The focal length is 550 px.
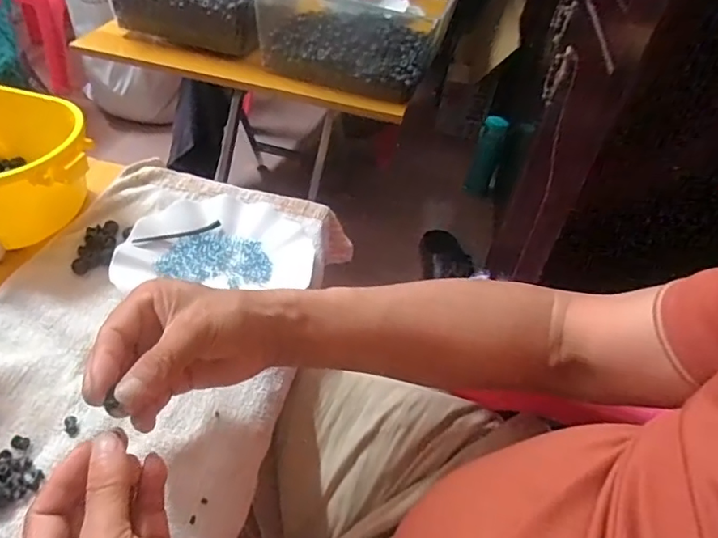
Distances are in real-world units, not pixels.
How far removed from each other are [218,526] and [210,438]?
5.8 cm

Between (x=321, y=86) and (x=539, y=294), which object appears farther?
(x=321, y=86)

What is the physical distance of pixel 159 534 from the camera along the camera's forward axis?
0.33 m

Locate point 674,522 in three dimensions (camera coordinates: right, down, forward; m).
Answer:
(0.133, 0.108, 0.266)

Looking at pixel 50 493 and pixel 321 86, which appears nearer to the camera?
pixel 50 493

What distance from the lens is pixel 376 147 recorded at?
1.67m

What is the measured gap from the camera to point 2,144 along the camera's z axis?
0.59m

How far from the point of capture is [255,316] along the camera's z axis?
0.36 meters

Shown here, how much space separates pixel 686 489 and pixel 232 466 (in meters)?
0.28

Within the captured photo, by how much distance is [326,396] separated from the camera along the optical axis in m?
0.50

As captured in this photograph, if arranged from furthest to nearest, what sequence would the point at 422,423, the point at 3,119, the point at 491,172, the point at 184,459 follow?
the point at 491,172 > the point at 3,119 > the point at 422,423 > the point at 184,459

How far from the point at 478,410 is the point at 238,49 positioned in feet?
2.43

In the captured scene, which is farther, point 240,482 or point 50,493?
point 240,482

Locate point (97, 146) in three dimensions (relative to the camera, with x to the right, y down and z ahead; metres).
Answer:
(-0.831, -0.388, 1.612)

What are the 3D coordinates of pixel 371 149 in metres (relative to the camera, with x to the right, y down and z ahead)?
(0.032, -0.371, 1.672)

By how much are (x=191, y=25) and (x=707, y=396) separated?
90.0cm

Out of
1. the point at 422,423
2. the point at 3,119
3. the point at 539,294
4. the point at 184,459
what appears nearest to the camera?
the point at 184,459

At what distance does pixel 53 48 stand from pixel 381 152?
3.581 feet

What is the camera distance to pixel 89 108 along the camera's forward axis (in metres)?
1.59

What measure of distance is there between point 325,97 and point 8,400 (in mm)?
627

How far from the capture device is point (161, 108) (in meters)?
1.52

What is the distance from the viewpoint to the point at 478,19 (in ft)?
5.34

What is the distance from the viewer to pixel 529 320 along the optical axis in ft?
1.44
